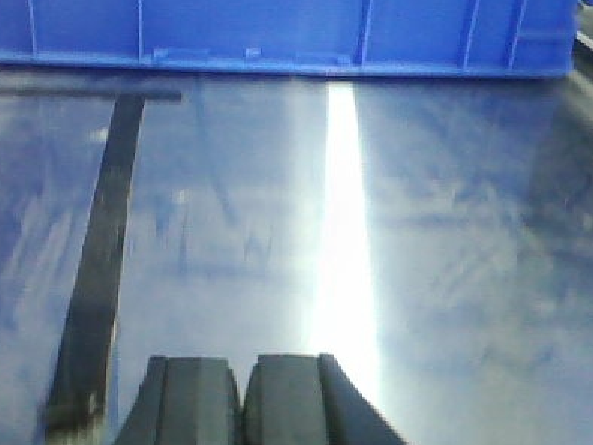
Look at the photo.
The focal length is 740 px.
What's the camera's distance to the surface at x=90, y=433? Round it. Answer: Seen from the camera, the surface at x=90, y=433 lies at a depth of 21 cm.
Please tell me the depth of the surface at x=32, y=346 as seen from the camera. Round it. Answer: From the viewpoint of this photo, the surface at x=32, y=346 is 24 cm away.
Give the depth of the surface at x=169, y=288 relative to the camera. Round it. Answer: The z-distance from the camera to the surface at x=169, y=288 is 28 cm.
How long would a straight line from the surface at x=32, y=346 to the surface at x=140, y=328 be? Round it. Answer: The surface at x=140, y=328 lies at a distance from the surface at x=32, y=346 of about 4 cm.
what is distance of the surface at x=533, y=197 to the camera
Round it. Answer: Looking through the camera, the surface at x=533, y=197 is about 37 cm away.
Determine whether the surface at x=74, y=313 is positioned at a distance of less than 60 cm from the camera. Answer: yep
